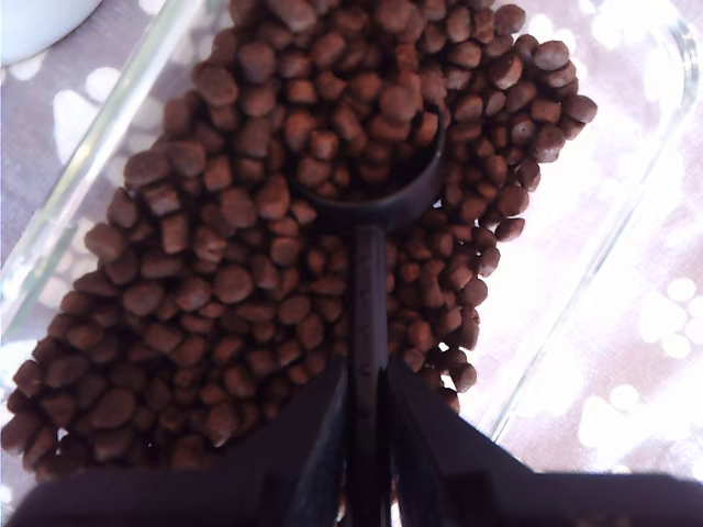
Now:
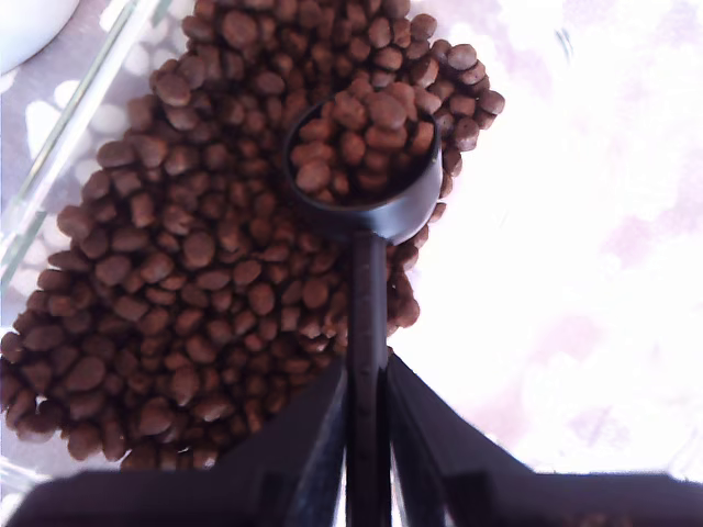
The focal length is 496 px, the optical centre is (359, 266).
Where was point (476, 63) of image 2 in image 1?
[567, 63]
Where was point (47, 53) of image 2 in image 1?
[77, 36]
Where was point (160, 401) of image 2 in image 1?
[195, 440]
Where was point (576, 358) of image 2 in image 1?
[641, 391]
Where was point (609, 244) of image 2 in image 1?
[688, 267]
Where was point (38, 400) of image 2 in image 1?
[60, 434]
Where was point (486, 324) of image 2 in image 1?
[545, 351]
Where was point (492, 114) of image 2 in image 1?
[580, 123]
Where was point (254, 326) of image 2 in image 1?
[300, 358]
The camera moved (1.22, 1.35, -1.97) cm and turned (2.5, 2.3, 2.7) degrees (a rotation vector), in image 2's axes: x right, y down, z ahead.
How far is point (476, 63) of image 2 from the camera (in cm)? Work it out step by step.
In image 1: (567, 63)
Lens distortion: small
Corrected for the turn = (567, 63) rotated by (-2.5, -2.3, -2.7) degrees = (532, 82)
Disparity in x = 532 - 476 = 56 px
Pixels from centre = 532 - 359 = 173 px
Depth = (focal length · move right - pixels from centre · move ahead) / disparity = (496 · 1.22 - 173 · (-1.97)) / 56 = (605.12 - (-340.81)) / 56 = 945.93 / 56 = 16.9 cm
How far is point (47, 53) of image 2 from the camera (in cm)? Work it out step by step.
In image 1: (77, 36)
Lens distortion: small
Corrected for the turn = (77, 36) rotated by (-2.5, -2.3, -2.7) degrees = (45, 71)
Disparity in y = 71 - 53 = 18 px
Pixels from centre = 71 - 266 = -195 px
Depth = (focal length · move down - pixels from centre · move ahead) / disparity = (496 · 1.35 - (-195) · (-1.97)) / 18 = (669.6 - 384.15) / 18 = 285.45 / 18 = 15.9 cm
